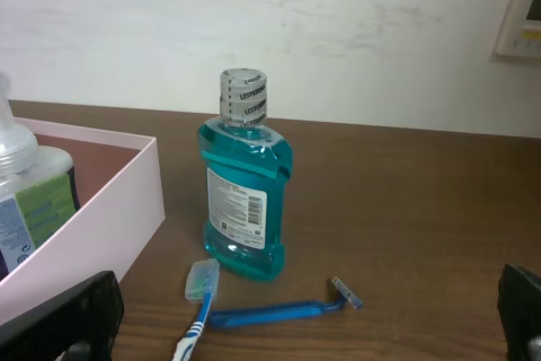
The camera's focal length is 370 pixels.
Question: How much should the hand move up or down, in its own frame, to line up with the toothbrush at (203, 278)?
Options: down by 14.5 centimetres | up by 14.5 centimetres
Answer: down by 14.5 centimetres

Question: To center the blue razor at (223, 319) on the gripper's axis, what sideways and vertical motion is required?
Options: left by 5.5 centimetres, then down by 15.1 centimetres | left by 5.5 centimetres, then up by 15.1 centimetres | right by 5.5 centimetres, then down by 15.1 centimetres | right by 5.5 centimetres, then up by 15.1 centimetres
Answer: left by 5.5 centimetres, then down by 15.1 centimetres

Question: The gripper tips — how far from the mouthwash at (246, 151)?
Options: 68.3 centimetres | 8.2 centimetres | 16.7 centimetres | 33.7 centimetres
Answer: 16.7 centimetres

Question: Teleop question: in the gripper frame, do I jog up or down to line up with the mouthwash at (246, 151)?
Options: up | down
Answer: down

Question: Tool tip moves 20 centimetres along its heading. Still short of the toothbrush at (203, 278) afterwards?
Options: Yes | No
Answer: No

